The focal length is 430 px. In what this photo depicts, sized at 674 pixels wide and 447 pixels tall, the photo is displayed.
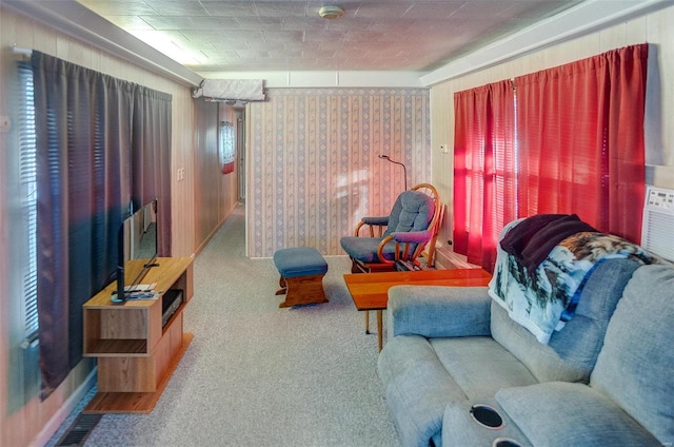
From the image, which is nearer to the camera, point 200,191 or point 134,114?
point 134,114

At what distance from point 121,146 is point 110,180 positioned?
0.28 meters

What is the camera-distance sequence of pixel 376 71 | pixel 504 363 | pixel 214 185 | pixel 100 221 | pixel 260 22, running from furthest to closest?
pixel 214 185 > pixel 376 71 > pixel 260 22 > pixel 100 221 > pixel 504 363

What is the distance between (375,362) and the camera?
9.18 feet

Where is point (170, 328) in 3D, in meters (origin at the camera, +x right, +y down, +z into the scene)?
(-1.04, 0.65, 2.71)

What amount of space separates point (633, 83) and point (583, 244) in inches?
37.8

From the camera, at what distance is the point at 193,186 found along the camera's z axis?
5289 millimetres

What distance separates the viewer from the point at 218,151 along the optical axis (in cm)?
723

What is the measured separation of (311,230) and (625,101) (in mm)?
3825

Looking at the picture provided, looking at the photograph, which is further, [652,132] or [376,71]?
[376,71]

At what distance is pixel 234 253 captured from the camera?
570 cm

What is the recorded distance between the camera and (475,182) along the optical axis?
4.11m

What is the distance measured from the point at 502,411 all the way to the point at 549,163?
1947mm

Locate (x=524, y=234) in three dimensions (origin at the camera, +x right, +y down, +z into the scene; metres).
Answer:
(0.93, 0.05, 2.15)

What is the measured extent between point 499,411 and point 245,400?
4.62ft

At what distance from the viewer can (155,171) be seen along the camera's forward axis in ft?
11.5

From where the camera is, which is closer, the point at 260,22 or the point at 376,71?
the point at 260,22

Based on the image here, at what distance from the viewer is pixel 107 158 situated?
2.64 m

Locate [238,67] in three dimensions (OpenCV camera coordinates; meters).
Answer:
(-1.12, -1.76, 4.92)

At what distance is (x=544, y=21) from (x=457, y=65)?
1.24 metres

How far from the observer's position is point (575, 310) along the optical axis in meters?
1.76

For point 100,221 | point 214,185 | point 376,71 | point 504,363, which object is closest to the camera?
point 504,363

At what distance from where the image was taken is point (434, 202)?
4.31m
